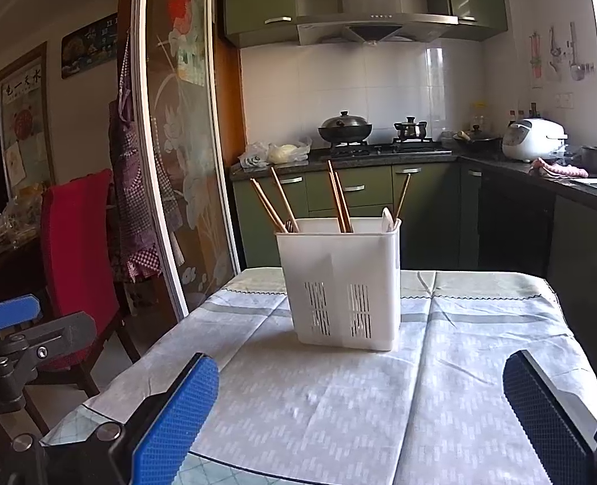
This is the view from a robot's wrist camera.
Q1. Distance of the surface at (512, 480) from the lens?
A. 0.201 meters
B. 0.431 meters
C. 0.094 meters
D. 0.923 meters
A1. A

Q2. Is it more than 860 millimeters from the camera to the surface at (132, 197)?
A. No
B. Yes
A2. B

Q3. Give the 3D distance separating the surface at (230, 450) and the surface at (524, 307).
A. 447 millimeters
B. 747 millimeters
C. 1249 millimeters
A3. A

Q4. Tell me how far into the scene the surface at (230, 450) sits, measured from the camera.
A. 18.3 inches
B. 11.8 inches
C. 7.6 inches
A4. B

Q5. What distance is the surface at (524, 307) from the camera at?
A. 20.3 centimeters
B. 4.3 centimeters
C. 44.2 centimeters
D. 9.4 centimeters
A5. C

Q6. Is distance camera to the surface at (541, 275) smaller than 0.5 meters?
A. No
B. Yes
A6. A

